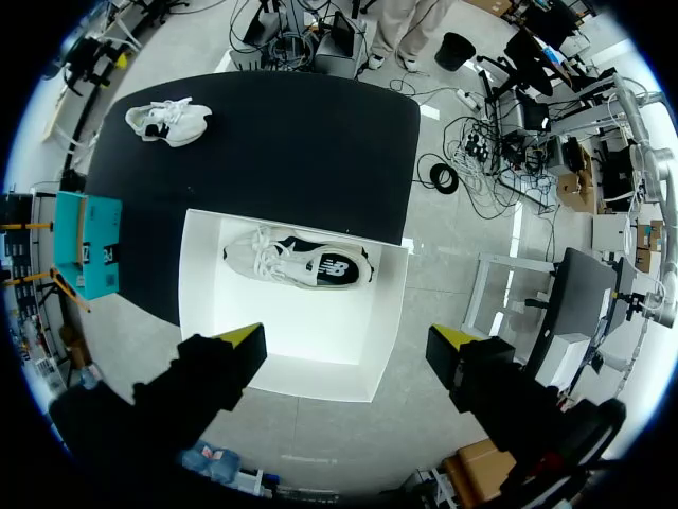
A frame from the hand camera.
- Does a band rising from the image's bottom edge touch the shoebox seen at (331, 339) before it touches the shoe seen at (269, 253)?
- Yes.
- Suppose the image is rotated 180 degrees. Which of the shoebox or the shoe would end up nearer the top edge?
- The shoebox.
